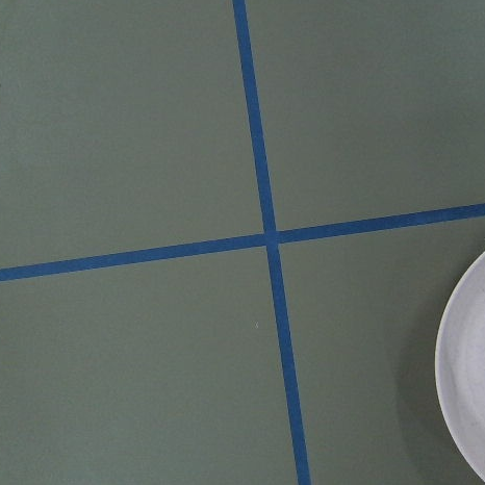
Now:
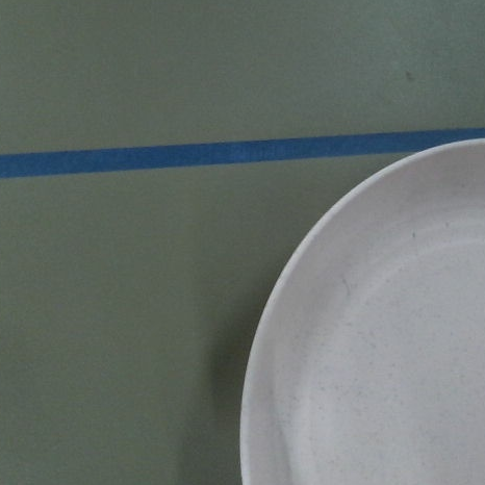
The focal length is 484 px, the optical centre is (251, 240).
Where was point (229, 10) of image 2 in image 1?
[412, 134]
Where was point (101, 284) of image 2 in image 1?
[351, 293]
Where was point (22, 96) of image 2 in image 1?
[304, 196]
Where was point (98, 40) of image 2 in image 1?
[340, 160]
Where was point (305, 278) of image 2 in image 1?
[464, 292]
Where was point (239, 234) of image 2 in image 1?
[423, 264]
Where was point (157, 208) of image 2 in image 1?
[378, 252]
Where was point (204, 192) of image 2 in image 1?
[402, 242]
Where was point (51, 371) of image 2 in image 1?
[331, 336]
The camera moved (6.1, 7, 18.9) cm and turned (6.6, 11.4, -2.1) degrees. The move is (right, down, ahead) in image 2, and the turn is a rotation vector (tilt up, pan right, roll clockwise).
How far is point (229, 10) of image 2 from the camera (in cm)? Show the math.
Same point in image 1: (412, 134)
Lens distortion: small
Corrected for the turn = (412, 134) rotated by (-6.6, -11.4, 2.1) degrees = (311, 199)
Disparity in y = 199 - 10 = 189 px
Pixels from centre = 199 - 240 = -41 px
Depth = (focal length × move down - pixels from centre × move ahead) / disparity = (484 × 7 - (-41) × 18.9) / 189 = (3388 - (-774.9)) / 189 = 4162.9 / 189 = 22.0 cm
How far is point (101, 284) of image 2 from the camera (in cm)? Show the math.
Same point in image 1: (351, 293)
Lens distortion: small
Corrected for the turn = (351, 293) rotated by (-6.6, -11.4, 2.1) degrees = (251, 351)
Disparity in x = 251 - 101 = 150 px
Pixels from centre = 251 - 251 = 0 px
Depth = (focal length × move right - pixels from centre × move ahead) / disparity = (484 × 6.1 - 0 × 18.9) / 150 = (2952.4 - 0) / 150 = 2952.4 / 150 = 19.7 cm
